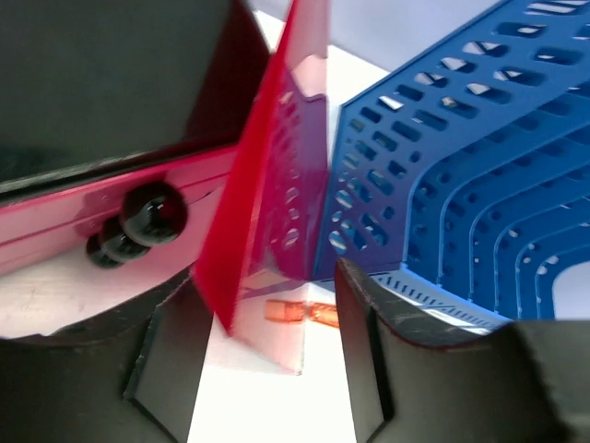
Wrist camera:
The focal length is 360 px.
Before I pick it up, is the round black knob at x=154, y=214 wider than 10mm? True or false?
true
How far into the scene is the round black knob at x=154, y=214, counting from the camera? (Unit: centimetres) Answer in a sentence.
The estimated depth of the round black knob at x=154, y=214 from the camera is 16.1cm.
